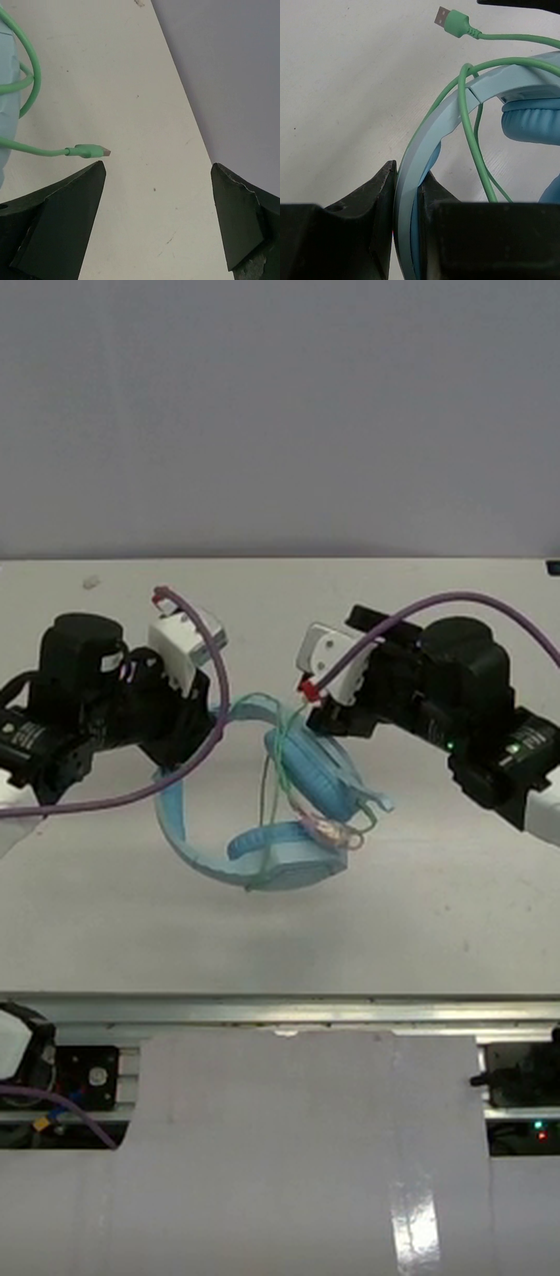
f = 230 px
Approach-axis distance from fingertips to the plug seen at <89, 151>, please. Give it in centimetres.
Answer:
1.2 centimetres
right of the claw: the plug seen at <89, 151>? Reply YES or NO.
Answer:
NO
